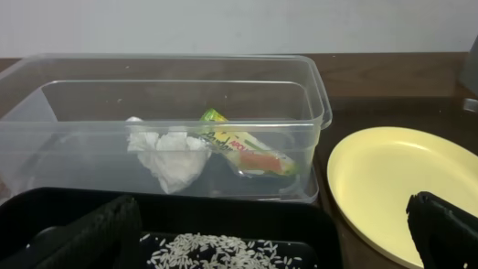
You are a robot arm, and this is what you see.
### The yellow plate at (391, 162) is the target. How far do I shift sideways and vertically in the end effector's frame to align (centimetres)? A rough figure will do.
You'd move 14 cm right and 14 cm down.

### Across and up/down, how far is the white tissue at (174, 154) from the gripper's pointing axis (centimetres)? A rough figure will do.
It's 8 cm left and 8 cm down in the gripper's frame.

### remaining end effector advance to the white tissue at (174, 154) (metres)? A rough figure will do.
0.14 m ahead.

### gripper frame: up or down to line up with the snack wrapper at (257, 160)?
The gripper should go down.

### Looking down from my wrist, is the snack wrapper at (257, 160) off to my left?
yes

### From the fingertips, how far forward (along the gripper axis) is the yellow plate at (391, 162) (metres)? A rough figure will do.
0.21 m forward.

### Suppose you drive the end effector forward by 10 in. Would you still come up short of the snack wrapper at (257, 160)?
no

